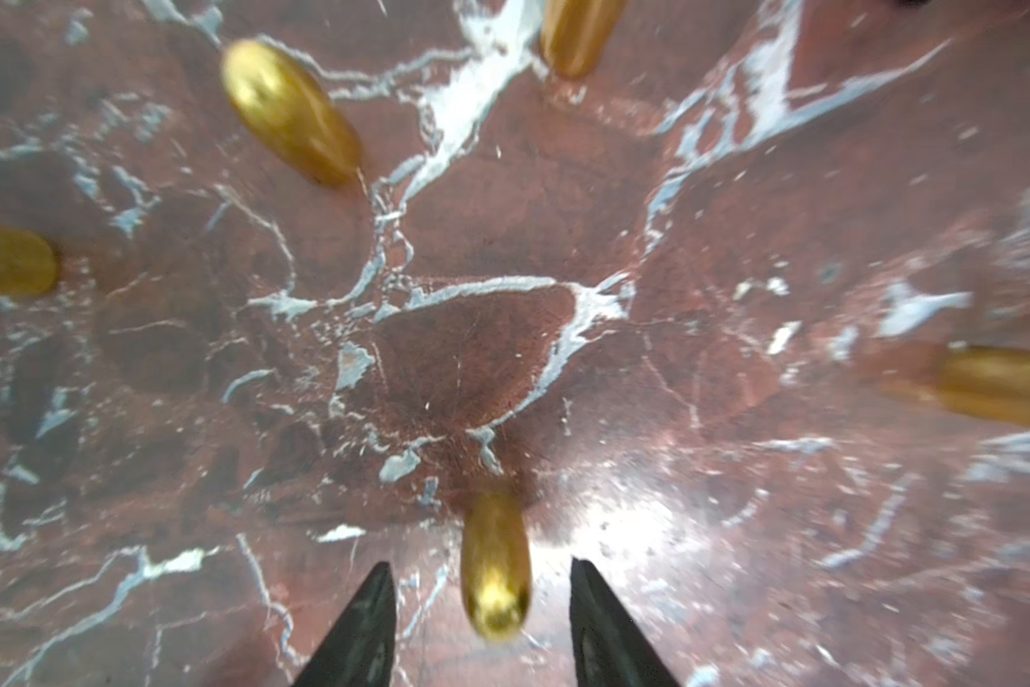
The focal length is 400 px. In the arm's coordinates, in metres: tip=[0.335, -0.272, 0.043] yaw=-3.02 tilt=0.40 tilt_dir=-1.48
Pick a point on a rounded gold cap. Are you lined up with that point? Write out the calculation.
Rounded gold cap: at (495, 570)
Going straight down, the gripper lands at: (482, 577)
Gap right in the picture: about 0.003 m
Gap up in the picture: about 0.004 m
Picture right, in the arm's axes = (cos(yaw), sin(yaw)) = (cos(-3.02), sin(-3.02)) = (-0.993, -0.121)
Picture up, in the arm's axes = (-sin(yaw), cos(yaw)) = (0.121, -0.993)
Move = gap right * picture right + gap up * picture up = 0.003 * (-0.993, -0.121) + 0.004 * (0.121, -0.993) = (-0.002, -0.004) m
Goal = tip + move = (0.335, -0.272) + (-0.002, -0.004) = (0.333, -0.276) m
Length of the move = sqrt((-0.002)^2 + (-0.004)^2) = 0.004 m
Lined up (within 0.02 m)? 0.004 < 0.02, so yes
